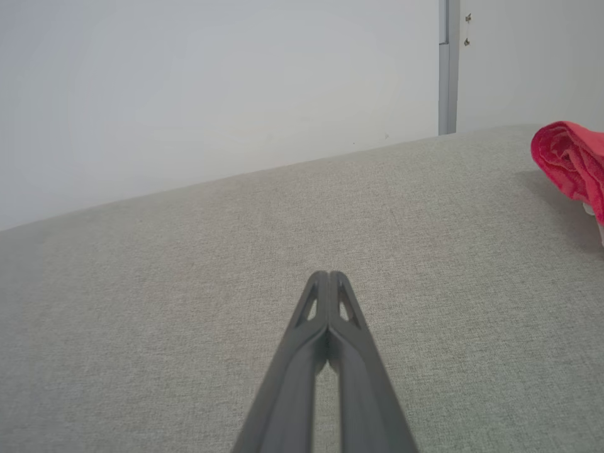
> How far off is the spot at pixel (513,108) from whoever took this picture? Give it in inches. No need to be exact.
That's 24 in.
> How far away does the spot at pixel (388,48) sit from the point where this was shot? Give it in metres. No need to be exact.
0.52 m.
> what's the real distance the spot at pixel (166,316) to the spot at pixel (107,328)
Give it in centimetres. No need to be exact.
That's roughly 5 cm.
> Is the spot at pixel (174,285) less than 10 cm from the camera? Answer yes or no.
No.
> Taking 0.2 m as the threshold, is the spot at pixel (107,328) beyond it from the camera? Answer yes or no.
Yes.
